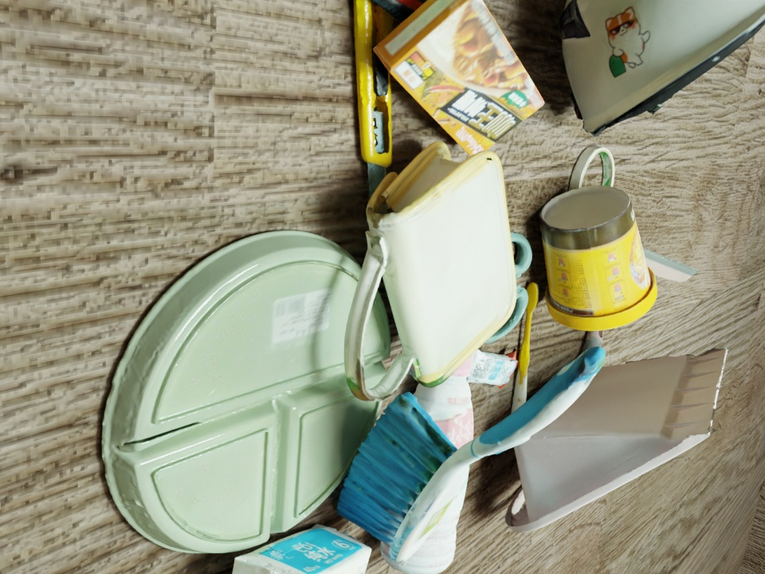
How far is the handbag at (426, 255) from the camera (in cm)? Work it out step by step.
Edge pixels: (435, 142), (390, 395)
Physical size: about 19.1 cm
Apparent size = sqrt((435 - 390)^2 + (395 - 142)^2) = 257 px
Focal length: about 730 px
Distance from the camera = focal length * physical size / apparent size = 730 * 19.1 / 257 = 54.3 cm
